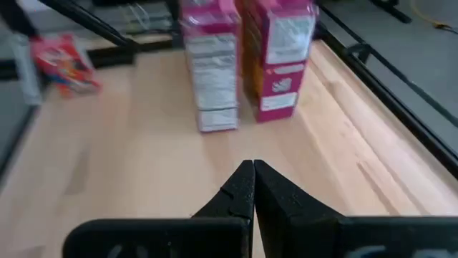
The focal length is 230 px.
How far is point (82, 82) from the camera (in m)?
0.504
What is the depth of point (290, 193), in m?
0.071
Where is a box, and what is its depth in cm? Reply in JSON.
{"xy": [210, 18], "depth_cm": 16.7}
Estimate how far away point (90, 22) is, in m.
0.520
